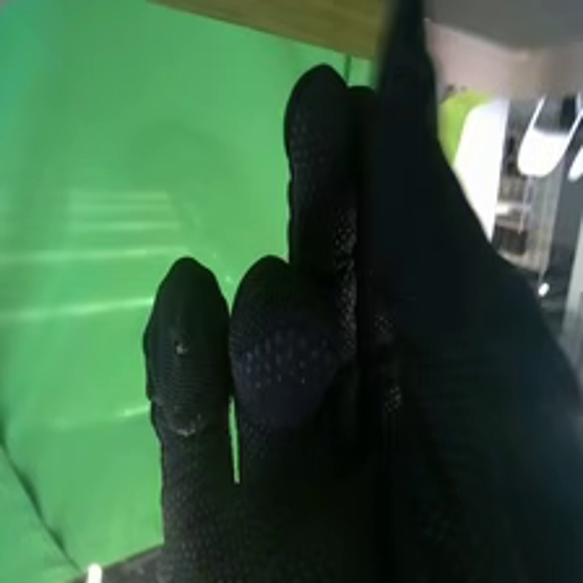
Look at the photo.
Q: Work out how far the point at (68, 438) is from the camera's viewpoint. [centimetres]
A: 106.7 centimetres
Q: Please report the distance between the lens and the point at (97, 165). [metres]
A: 0.960 metres
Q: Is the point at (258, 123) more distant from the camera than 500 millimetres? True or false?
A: True
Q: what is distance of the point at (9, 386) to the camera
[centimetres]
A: 96.8 centimetres
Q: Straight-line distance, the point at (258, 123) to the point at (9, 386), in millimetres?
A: 983 millimetres
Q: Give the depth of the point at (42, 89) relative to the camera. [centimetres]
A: 88.3 centimetres
